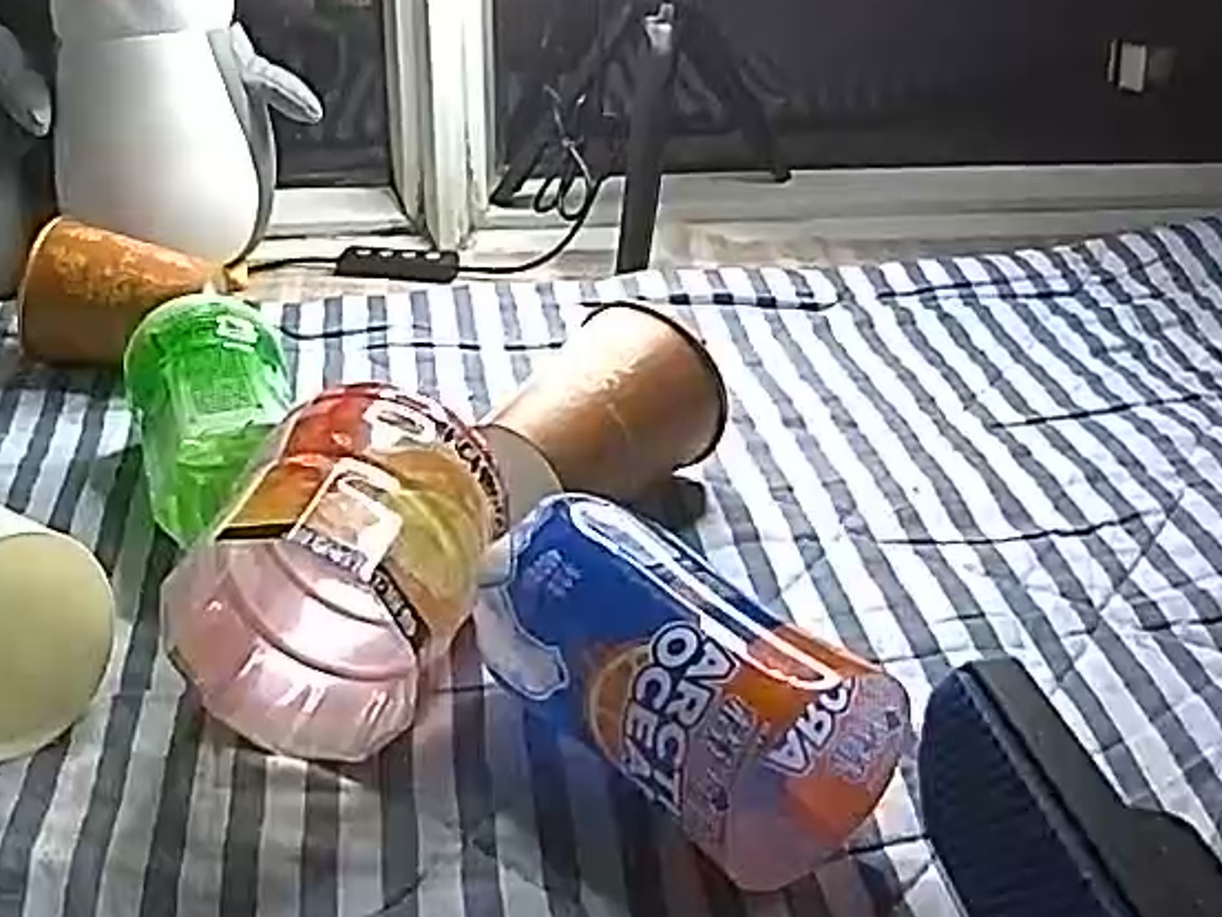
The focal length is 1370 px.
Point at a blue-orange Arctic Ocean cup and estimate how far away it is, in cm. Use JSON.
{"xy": [703, 686], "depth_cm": 33.5}
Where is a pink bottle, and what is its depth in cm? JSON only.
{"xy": [339, 608], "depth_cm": 37.3}
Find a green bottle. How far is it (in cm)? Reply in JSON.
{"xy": [206, 409], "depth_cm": 49.4}
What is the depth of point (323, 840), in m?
0.365
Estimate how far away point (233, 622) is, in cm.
38.6
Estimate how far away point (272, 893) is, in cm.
34.6
